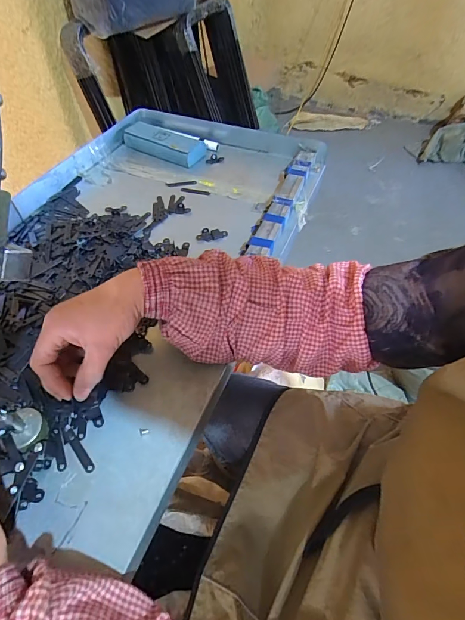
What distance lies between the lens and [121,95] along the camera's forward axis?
1.62 metres

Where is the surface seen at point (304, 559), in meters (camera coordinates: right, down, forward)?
(0.091, 0.317, 0.440)

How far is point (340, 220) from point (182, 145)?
55.10 inches

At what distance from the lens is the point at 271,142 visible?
0.66 metres

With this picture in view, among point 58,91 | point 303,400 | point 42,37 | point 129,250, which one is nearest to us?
point 129,250

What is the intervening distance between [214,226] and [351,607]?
48.5 cm

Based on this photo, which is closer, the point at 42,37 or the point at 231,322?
the point at 231,322

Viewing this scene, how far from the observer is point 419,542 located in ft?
0.79

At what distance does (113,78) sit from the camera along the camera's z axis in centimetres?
149.6

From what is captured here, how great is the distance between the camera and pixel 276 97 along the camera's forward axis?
2.49 m

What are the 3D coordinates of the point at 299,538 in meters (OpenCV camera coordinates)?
(0.089, 0.304, 0.461)

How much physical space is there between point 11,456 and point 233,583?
1.132ft

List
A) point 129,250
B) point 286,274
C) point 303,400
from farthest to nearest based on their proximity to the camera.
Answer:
1. point 303,400
2. point 129,250
3. point 286,274

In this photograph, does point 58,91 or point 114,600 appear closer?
point 114,600

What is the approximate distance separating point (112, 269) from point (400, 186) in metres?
2.08

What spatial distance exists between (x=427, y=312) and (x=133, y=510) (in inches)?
12.13

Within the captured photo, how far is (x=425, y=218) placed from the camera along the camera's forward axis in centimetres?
182.5

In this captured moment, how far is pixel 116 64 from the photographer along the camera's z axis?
1.42 m

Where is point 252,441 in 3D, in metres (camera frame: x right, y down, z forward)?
(0.031, 0.207, 0.545)

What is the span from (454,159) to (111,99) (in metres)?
2.01

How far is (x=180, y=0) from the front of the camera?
1261 millimetres

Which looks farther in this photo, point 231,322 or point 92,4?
point 92,4

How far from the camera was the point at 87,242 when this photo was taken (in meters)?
0.50
